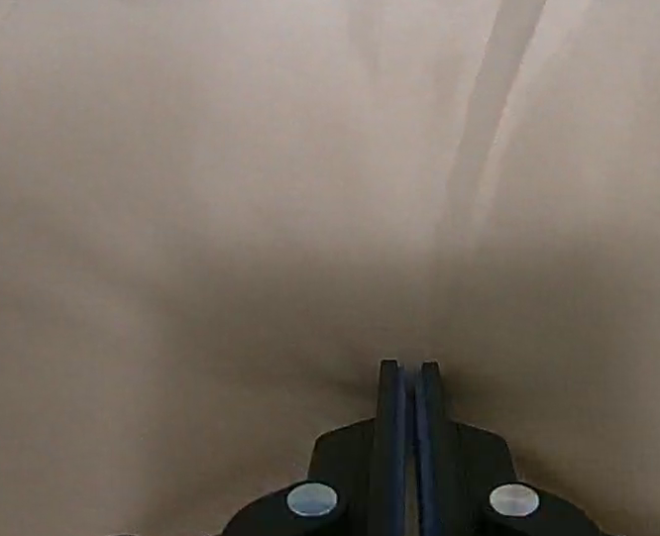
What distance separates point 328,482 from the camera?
86 mm

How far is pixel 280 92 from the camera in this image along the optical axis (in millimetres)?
146

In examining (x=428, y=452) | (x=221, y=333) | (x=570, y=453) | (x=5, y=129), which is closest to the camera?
(x=428, y=452)

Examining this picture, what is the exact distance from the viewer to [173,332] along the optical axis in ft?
0.477

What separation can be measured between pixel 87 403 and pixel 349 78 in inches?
4.12

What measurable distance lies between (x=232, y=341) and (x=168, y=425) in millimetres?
26

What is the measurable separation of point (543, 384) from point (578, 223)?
0.035m

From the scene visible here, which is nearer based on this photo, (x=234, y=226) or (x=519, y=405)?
(x=519, y=405)

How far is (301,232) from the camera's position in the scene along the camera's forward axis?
0.139m

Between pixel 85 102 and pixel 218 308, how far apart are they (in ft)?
0.242

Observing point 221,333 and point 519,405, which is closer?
point 519,405

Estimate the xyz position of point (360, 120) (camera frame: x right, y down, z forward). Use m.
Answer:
(0.007, -0.034, 0.140)

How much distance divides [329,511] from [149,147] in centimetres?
10.9

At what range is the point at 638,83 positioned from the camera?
123 millimetres

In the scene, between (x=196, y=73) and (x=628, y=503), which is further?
(x=196, y=73)

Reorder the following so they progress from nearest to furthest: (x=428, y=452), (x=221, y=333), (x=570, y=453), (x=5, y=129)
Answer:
(x=428, y=452)
(x=570, y=453)
(x=221, y=333)
(x=5, y=129)

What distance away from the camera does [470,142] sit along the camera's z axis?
132mm

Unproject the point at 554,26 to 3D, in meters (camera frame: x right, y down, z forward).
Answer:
(0.053, -0.058, 0.132)

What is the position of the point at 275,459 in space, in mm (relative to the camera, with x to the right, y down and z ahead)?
(-13, 42, 132)

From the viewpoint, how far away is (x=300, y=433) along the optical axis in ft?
0.433

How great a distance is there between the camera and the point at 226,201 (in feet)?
0.477

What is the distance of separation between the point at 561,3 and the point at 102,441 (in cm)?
15.7

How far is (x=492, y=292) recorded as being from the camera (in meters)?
0.125
